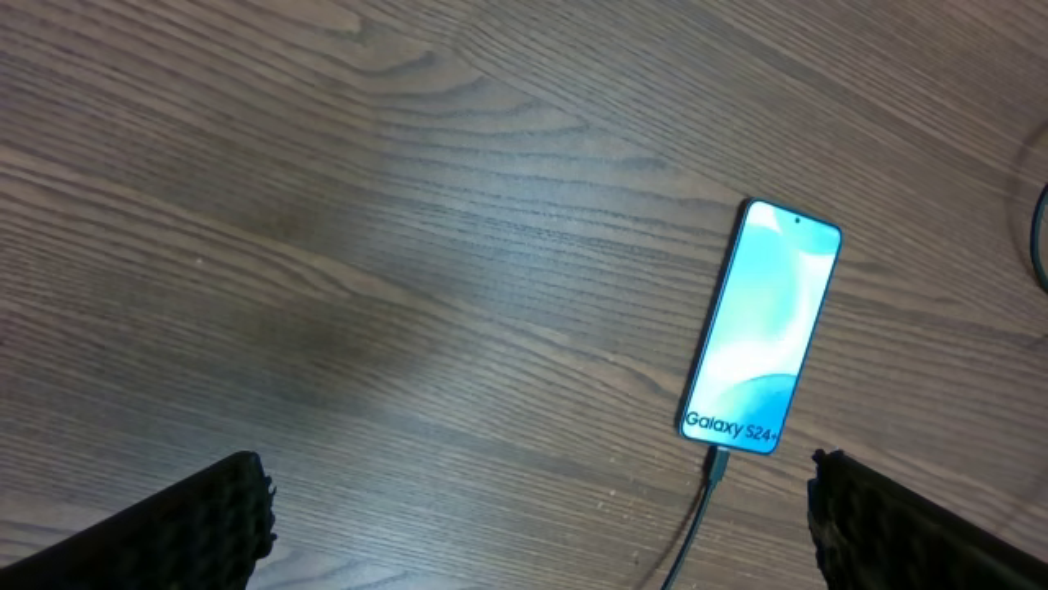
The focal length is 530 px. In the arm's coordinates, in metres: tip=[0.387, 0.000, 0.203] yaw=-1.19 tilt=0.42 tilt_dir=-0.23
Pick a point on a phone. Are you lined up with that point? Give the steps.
Phone: at (783, 253)
Where the gripper would land: (430, 315)
Gap right in the picture ≈ 0.221 m
Gap up in the picture ≈ 0.034 m
Picture right, in the arm's axes = (cos(yaw), sin(yaw)) = (cos(-1.19), sin(-1.19)) = (0.372, -0.928)
Picture up, in the arm's axes = (-sin(yaw), cos(yaw)) = (0.928, 0.372)
Move = gap right × picture right + gap up × picture up = 0.221 × (0.372, -0.928) + 0.034 × (0.928, 0.372) = (0.114, -0.192) m
New position = tip + move = (0.387, 0.000) + (0.114, -0.192) = (0.501, -0.192) m
Distance to move = √(0.114² + (-0.192)²) = 0.223 m
Lined up (within 0.02 m)? 0.223 ≥ 0.02, so no
